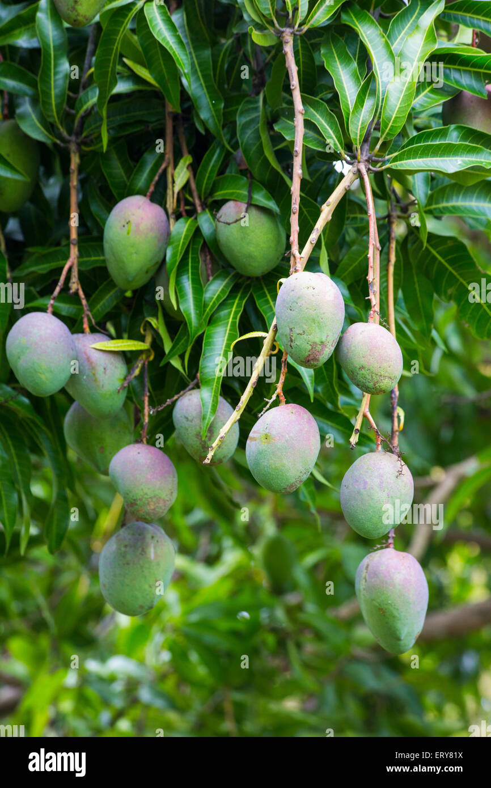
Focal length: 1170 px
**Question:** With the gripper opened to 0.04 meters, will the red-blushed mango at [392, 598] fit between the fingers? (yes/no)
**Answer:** no

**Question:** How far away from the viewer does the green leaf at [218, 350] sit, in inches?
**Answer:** 51.2 inches

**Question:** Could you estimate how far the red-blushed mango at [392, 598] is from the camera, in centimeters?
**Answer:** 119.6 centimeters

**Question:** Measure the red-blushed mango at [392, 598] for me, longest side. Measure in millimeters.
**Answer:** 110 millimeters

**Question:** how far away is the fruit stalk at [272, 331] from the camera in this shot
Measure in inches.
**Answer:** 43.7 inches

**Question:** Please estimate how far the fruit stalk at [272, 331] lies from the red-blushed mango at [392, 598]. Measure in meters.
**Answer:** 0.308 meters

